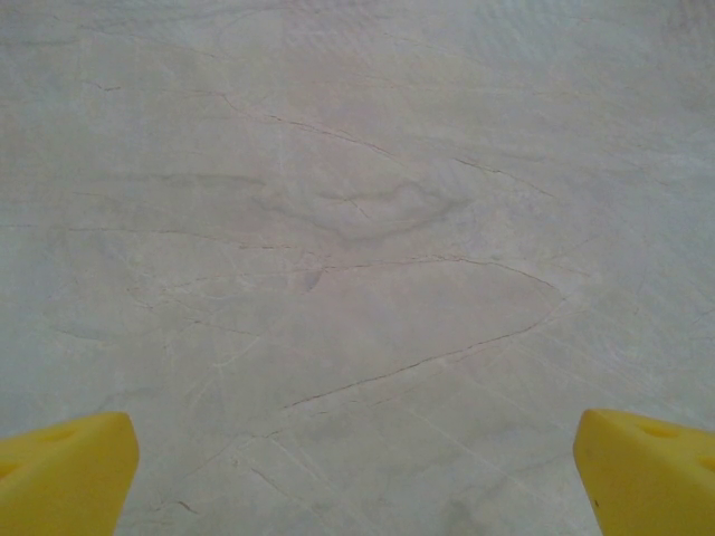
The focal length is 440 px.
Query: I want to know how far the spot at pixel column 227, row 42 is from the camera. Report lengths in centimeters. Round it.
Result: 28 cm.
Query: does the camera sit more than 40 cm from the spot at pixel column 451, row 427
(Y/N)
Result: N
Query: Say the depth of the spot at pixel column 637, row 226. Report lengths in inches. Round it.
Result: That's 8 in.
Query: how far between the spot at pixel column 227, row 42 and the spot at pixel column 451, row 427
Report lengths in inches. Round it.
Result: My estimate is 11 in.
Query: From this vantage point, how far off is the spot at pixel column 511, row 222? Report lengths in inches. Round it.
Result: Around 8 in.
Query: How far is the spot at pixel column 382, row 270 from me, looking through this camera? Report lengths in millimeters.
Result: Estimated at 183 mm.
